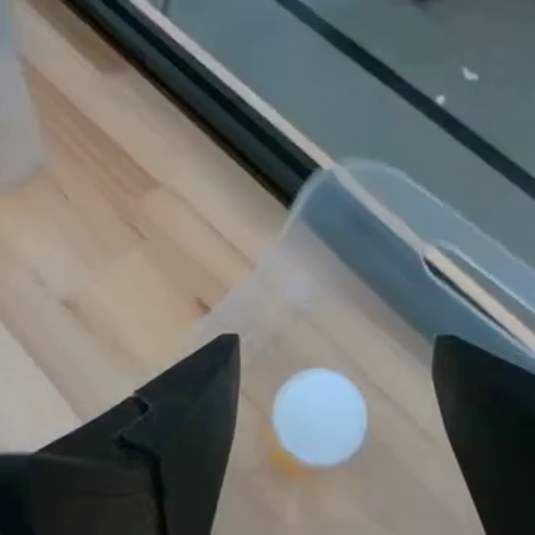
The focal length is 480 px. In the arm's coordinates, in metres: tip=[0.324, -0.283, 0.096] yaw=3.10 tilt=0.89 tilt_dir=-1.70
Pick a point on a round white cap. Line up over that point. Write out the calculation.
Round white cap: pixel (318, 413)
Going straight down, the gripper lands at: (329, 378)
Offset right in the image ≈ -0.003 m
Offset up in the image ≈ -0.009 m
Image right, in the arm's axes = (cos(yaw), sin(yaw)) = (cos(3.10), sin(3.10)) = (-0.999, 0.042)
Image up, in the arm's axes = (-sin(yaw), cos(yaw)) = (-0.042, -0.999)
Move = offset right · image right + offset up · image up = -0.003 · (-0.999, 0.042) + (-0.009) · (-0.042, -0.999) = (0.003, 0.009) m
Goal = tip + move = (0.324, -0.283) + (0.003, 0.009) = (0.327, -0.274) m
Length of the move = √(0.003² + 0.009²) = 0.009 m
Already lined up (within 0.02 m)? 0.009 < 0.02, so yes
